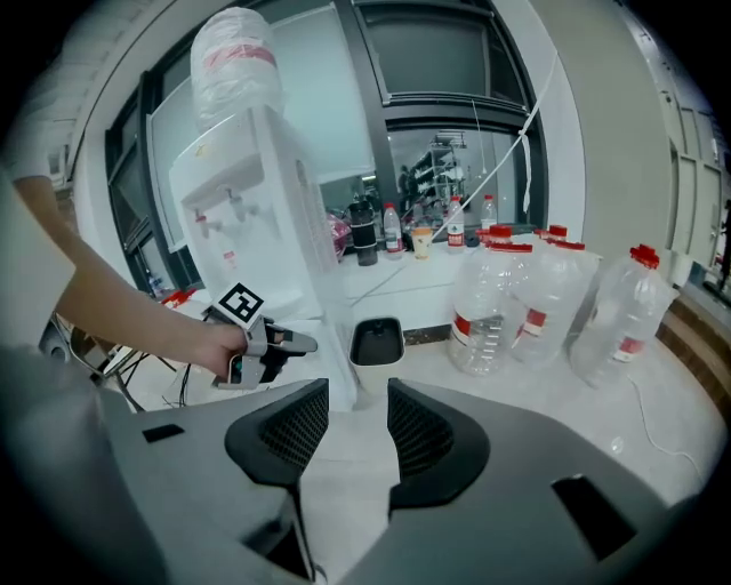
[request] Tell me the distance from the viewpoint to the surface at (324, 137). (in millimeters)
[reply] about 693 mm
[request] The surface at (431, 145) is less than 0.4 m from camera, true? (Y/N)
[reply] N
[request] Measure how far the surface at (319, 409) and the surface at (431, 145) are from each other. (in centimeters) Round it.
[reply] about 112 cm
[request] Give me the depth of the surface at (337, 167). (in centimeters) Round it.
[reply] about 77 cm
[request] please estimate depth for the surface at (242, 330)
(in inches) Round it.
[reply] about 9 in
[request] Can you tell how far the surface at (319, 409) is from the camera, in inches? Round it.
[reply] about 4 in
